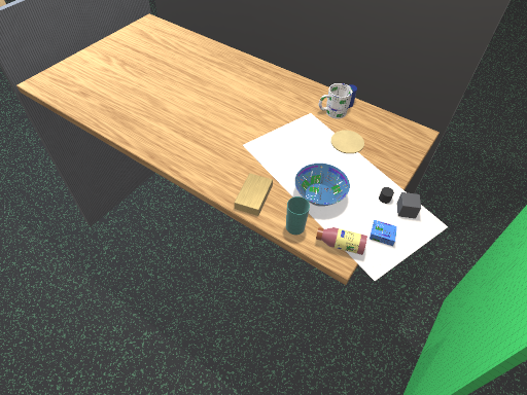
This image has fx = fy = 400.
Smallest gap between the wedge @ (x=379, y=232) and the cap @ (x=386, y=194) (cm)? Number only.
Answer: 6.4
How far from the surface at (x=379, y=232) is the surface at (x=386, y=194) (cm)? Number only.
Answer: 11.9
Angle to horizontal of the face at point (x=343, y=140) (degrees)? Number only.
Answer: 0
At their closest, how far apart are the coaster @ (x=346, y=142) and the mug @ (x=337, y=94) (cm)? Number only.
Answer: 6.0
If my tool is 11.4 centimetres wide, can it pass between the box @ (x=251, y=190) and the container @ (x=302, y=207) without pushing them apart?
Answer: no
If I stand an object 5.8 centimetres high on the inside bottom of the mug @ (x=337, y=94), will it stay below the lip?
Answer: yes
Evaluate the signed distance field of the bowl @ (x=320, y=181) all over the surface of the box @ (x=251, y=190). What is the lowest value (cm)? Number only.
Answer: 6.5
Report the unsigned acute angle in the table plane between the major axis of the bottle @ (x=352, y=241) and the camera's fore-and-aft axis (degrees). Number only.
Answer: 75
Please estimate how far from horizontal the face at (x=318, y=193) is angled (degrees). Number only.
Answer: 0
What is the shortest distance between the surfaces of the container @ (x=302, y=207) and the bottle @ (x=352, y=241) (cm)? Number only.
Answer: 3.3
